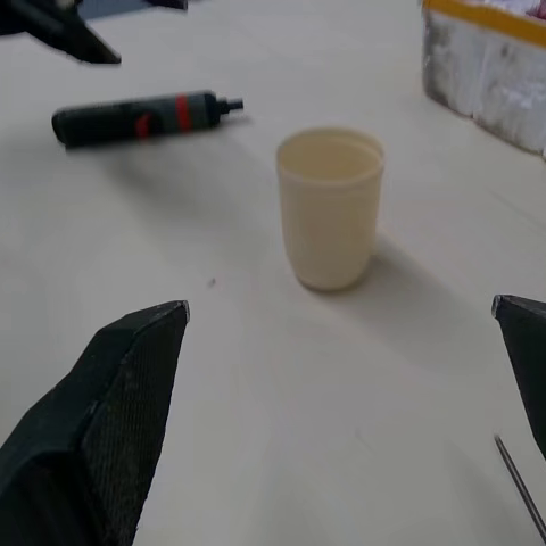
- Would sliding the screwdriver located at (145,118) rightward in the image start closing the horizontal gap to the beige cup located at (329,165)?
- yes
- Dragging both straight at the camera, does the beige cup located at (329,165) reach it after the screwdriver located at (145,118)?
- no
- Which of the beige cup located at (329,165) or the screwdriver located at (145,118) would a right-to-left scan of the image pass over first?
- the beige cup
